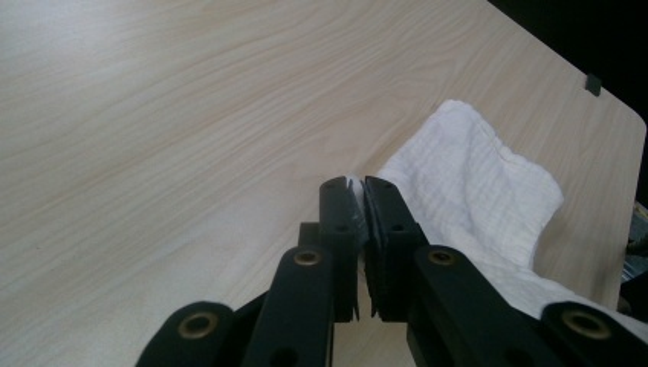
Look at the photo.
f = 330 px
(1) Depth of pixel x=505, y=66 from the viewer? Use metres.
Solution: About 0.402 metres from the camera.
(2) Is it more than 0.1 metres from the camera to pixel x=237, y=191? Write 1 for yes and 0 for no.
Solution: 1
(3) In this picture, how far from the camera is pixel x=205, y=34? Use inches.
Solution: Depth: 10.9 inches.
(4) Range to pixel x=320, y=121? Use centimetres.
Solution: About 26.7 centimetres.
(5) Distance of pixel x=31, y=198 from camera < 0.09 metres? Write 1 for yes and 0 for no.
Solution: 0
